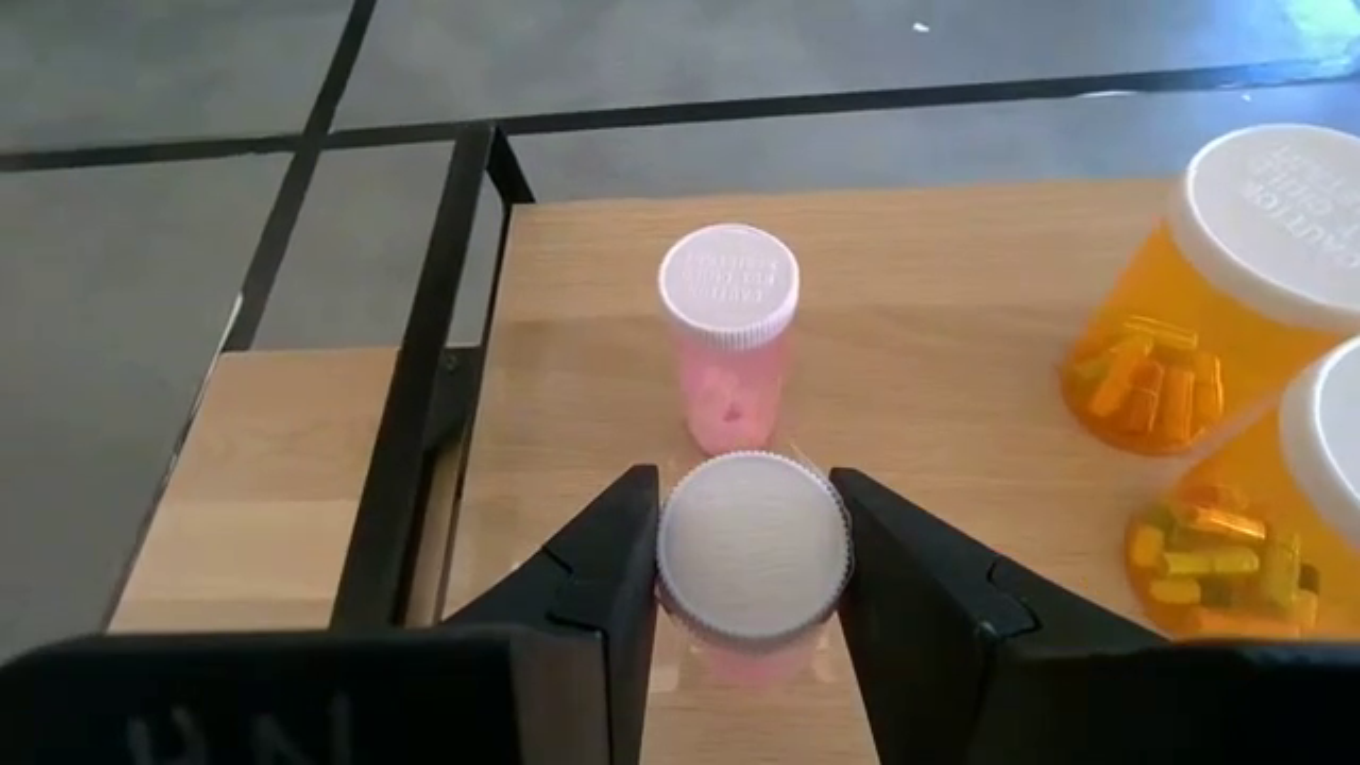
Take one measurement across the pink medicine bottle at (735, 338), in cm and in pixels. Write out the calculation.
Real span: about 2.2 cm
Endpoints: (676, 338), (787, 338)
Apparent span = 787 - 676 = 111 px
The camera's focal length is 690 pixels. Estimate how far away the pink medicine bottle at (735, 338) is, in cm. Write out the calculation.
Distance from the camera = focal length * real span / apparent span = 690 * 2.2 / 111 = 13.7 cm
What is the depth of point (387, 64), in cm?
189.7
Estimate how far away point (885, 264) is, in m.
0.207
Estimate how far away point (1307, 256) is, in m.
0.122
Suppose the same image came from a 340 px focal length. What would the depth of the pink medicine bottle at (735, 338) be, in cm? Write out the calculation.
Distance from the camera = focal length * real span / apparent span = 340 * 2.2 / 111 = 6.7 cm
